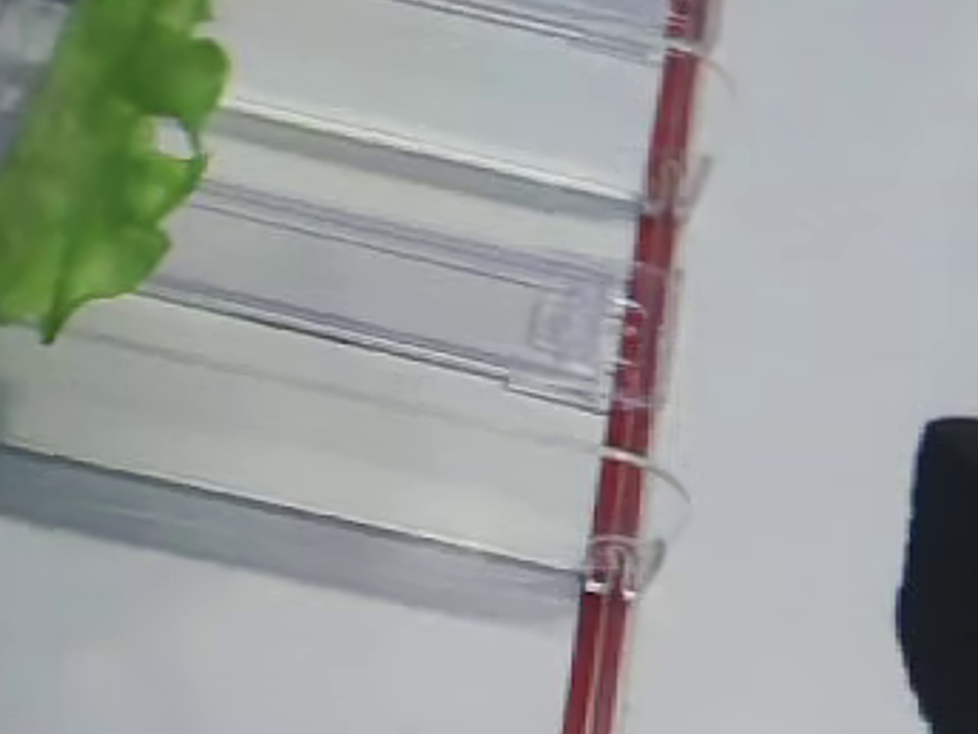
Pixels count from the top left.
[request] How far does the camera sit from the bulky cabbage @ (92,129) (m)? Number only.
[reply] 0.264
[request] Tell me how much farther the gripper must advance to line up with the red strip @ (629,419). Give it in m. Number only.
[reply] 0.180
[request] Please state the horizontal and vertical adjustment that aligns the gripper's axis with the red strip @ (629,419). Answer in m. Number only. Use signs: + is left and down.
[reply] [-0.048, 0.091]
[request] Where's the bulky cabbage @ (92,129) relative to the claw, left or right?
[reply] left
